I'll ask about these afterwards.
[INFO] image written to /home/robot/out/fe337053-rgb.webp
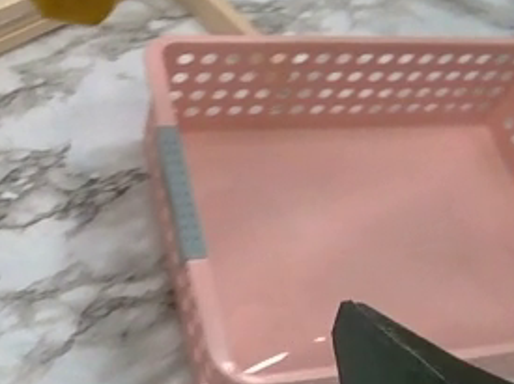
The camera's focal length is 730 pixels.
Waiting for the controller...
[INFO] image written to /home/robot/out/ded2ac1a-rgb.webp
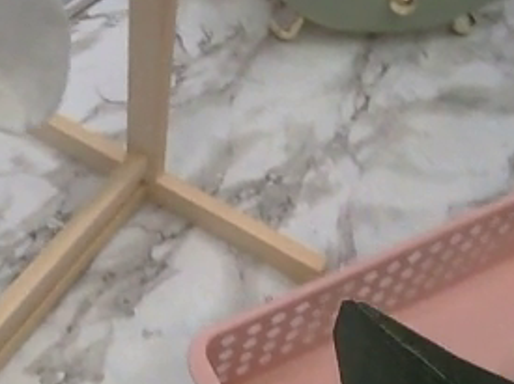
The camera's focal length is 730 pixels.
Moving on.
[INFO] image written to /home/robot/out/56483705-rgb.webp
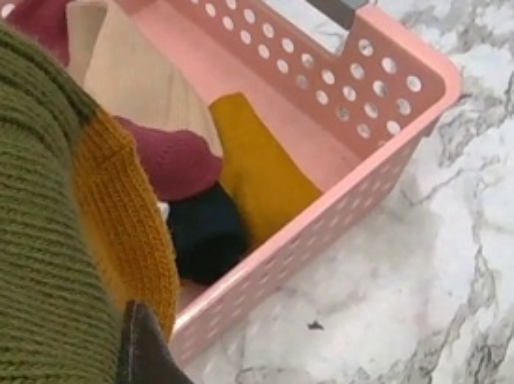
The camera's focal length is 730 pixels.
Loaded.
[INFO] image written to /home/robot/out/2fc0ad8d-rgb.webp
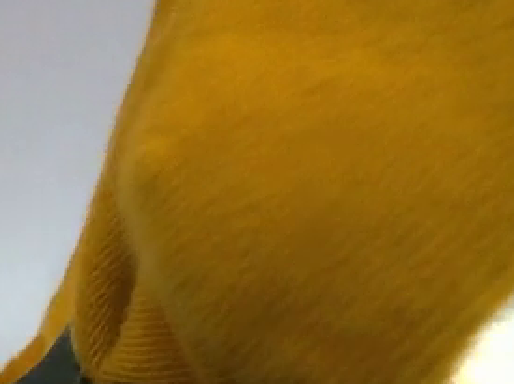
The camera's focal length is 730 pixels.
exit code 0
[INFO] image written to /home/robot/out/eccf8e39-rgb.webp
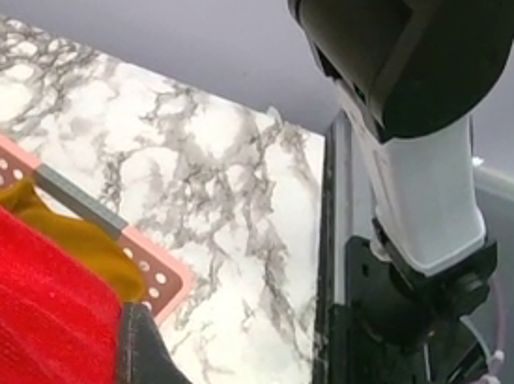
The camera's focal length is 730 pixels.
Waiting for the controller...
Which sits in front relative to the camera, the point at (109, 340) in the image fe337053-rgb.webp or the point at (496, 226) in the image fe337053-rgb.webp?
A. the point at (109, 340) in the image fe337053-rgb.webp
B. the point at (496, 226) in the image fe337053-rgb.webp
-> A
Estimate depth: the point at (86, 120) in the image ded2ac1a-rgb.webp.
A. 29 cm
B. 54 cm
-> B
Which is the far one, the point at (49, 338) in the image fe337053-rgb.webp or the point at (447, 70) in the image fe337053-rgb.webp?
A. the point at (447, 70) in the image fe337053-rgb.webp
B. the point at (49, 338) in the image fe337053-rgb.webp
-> A
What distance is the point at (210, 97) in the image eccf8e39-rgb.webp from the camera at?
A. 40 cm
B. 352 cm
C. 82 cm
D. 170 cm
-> C
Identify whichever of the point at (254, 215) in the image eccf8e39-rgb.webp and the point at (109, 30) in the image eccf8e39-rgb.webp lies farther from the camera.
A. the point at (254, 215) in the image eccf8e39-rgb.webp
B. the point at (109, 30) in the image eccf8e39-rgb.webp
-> B
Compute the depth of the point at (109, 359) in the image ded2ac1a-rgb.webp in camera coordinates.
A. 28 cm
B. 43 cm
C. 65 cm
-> B
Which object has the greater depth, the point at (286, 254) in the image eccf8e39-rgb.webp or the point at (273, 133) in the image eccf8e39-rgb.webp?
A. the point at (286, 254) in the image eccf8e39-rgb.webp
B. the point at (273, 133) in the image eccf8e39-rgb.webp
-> B
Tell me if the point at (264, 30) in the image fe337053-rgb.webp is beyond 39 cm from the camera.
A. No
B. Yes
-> B
